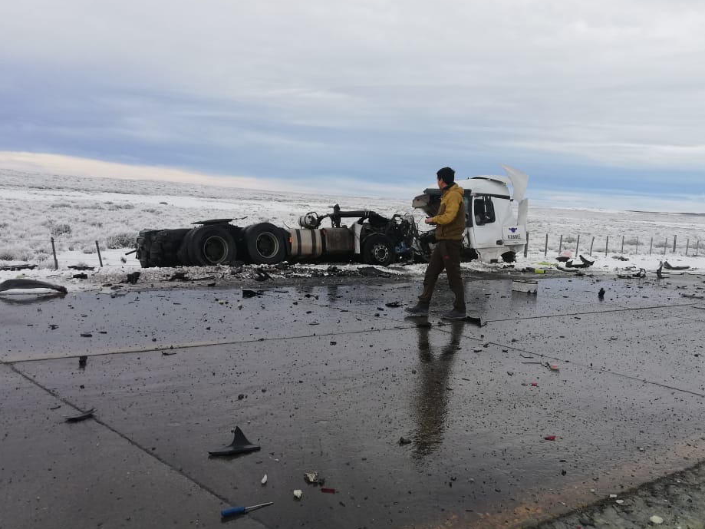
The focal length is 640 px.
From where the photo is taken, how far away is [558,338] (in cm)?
791

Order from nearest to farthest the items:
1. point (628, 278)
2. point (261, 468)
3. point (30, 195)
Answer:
point (261, 468), point (628, 278), point (30, 195)

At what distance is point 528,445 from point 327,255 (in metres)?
12.8

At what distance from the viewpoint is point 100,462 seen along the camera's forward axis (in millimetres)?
3765

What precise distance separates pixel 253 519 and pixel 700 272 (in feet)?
62.8

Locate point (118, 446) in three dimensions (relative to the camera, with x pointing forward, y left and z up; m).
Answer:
(4.01, 1.46, -1.14)

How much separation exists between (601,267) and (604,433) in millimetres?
15227

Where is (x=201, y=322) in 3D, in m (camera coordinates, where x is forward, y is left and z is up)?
(8.27, 1.94, -0.76)

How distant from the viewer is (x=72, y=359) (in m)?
6.14

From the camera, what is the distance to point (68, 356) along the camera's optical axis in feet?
20.5

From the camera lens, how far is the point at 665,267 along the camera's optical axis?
1943 cm

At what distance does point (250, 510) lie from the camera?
3203mm

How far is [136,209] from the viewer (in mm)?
43545

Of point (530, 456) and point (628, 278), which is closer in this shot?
point (530, 456)

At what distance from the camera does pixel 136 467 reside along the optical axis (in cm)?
369

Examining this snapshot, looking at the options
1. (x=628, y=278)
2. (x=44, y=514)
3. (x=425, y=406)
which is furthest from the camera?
(x=628, y=278)

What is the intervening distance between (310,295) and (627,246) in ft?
93.1

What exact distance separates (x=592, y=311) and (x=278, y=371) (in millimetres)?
6308

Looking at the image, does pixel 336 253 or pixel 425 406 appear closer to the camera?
pixel 425 406

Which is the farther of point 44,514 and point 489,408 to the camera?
point 489,408

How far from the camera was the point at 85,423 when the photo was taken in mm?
4418

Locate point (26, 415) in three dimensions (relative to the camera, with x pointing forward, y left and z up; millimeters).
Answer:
(4540, 2288, -1065)

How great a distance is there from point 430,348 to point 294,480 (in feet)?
12.0
